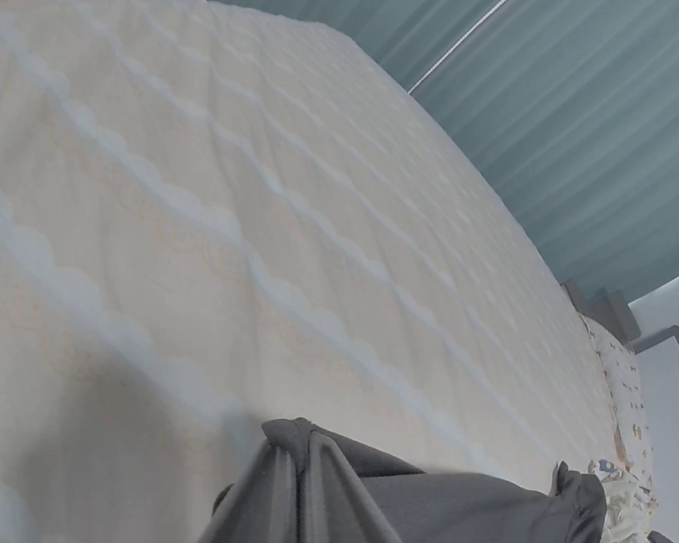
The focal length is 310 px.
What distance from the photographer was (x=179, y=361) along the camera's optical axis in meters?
0.113

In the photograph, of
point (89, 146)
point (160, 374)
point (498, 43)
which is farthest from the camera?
point (498, 43)

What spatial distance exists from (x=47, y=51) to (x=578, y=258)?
2047 millimetres

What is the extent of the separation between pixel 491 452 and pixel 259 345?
0.227m

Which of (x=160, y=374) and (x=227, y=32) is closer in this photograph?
(x=160, y=374)

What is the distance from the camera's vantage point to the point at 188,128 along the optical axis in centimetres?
18.5

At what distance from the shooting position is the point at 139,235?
0.128 metres

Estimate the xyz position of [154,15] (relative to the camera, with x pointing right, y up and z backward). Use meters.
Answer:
(-0.179, 0.267, -0.228)

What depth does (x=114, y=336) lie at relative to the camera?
0.328 ft

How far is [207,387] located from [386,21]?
4.845 ft

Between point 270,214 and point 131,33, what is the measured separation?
0.217 metres

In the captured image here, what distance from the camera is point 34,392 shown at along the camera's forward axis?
70 millimetres

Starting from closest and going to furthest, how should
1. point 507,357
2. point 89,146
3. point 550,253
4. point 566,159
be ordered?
point 89,146
point 507,357
point 566,159
point 550,253

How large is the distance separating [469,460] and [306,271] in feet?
0.615

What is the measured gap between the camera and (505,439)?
0.260m

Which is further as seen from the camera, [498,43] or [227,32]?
[498,43]

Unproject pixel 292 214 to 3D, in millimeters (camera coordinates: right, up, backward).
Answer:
(-32, 39, -210)

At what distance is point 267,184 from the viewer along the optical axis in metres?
0.209

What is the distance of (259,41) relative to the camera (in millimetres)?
361

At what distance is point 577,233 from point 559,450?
1.470 metres

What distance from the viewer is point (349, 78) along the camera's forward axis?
0.546 metres

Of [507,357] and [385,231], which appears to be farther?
[507,357]

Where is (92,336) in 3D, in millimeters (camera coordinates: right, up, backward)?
(-93, -25, -94)
